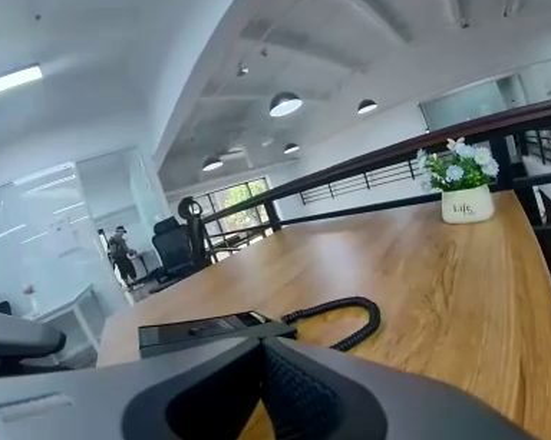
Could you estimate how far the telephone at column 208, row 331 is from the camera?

23.3 cm.

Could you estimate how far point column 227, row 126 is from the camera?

552.7 cm.

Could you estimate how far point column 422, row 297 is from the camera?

27.0 cm.

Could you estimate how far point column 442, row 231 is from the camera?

43.6 cm.

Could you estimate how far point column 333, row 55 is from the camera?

398.1 cm.

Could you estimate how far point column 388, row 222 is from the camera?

64.8 cm.

